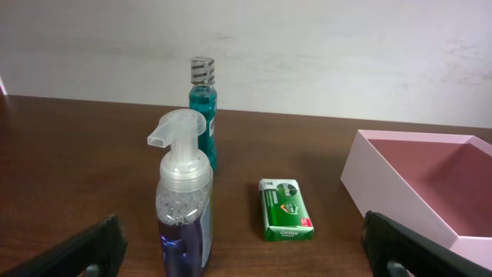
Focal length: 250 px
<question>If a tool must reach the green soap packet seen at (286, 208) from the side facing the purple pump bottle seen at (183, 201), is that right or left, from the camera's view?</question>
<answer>left</answer>
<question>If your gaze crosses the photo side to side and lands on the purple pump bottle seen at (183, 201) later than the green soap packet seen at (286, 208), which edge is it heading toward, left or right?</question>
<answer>left</answer>
